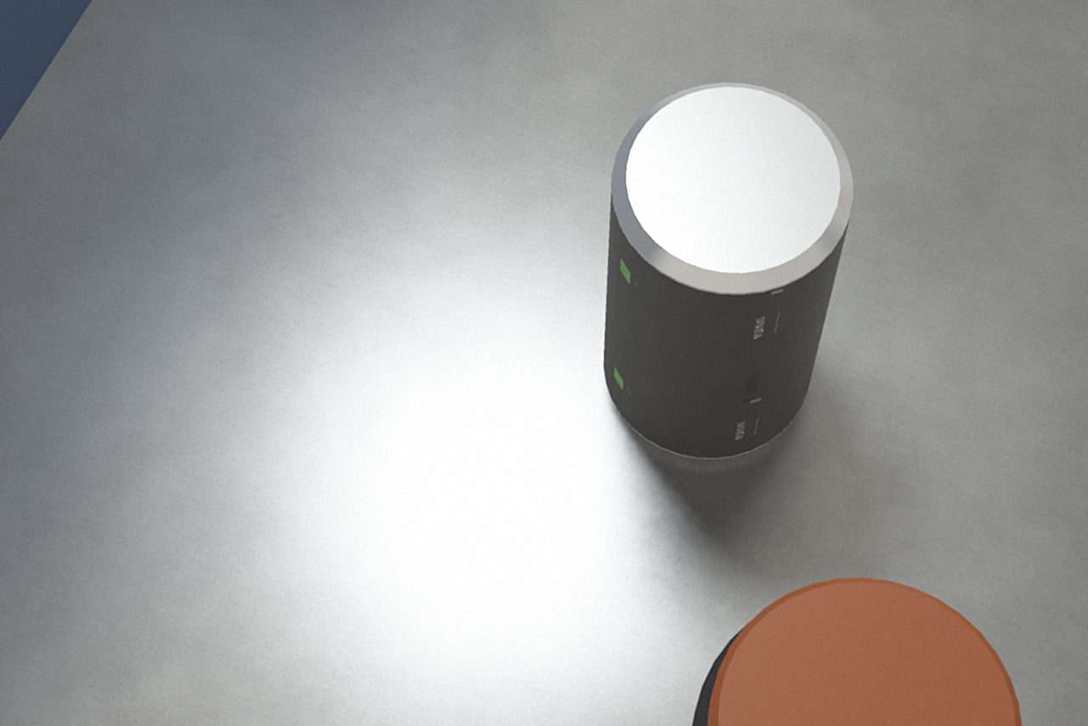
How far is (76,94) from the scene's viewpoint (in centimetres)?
77.2

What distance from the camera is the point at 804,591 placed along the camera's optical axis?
1.907ft

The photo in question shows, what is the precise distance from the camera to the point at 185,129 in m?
0.766

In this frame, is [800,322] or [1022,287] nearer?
[800,322]

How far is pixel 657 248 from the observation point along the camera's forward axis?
0.608 metres

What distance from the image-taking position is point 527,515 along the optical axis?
0.706m

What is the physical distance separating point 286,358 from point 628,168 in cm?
16.2

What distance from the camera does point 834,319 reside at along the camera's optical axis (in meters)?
0.734

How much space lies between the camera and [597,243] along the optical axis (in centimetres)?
74.6

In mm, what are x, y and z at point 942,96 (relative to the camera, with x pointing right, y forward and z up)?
(135, 770, 90)

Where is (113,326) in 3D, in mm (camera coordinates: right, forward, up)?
(-139, 734, 12)

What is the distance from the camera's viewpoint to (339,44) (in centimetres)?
78.0

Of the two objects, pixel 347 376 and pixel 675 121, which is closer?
pixel 675 121

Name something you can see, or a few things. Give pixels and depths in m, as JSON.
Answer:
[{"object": "can", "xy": [721, 266], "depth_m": 0.605}]

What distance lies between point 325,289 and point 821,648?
0.238m

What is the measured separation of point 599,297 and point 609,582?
9.8 centimetres

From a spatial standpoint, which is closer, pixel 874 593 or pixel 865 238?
pixel 874 593
